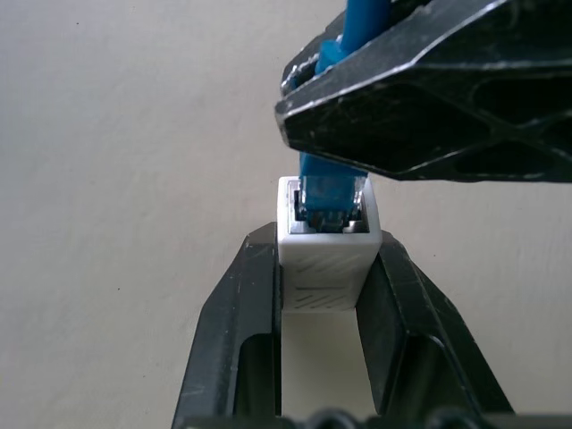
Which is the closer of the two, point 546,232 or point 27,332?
point 27,332

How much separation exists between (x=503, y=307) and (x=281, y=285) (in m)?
0.082

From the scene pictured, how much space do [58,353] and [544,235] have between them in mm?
161

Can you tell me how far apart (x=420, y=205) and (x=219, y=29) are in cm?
10.3

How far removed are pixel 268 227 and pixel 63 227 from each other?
0.206 ft

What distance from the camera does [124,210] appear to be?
106mm

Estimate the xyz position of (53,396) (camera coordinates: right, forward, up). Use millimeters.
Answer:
(-59, 88, -46)

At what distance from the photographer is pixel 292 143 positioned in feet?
0.196

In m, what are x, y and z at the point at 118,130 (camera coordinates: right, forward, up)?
(-0.056, 0.116, 0.028)

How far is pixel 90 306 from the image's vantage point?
9.6 centimetres

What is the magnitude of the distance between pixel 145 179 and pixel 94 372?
0.057m

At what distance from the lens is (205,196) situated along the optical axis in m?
0.112

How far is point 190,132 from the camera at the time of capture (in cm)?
12.0

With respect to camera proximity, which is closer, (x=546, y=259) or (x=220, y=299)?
(x=220, y=299)

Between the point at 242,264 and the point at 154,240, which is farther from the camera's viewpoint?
the point at 154,240

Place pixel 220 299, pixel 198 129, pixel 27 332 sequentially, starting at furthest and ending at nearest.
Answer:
1. pixel 198 129
2. pixel 27 332
3. pixel 220 299

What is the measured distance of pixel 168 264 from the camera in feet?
0.336

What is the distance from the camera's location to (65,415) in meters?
0.087

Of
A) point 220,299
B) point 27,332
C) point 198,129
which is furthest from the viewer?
point 198,129

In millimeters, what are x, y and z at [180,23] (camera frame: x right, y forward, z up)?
(-42, 137, 76)

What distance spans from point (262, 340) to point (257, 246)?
0.076 ft

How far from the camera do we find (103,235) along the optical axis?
103mm

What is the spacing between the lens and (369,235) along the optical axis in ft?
0.235
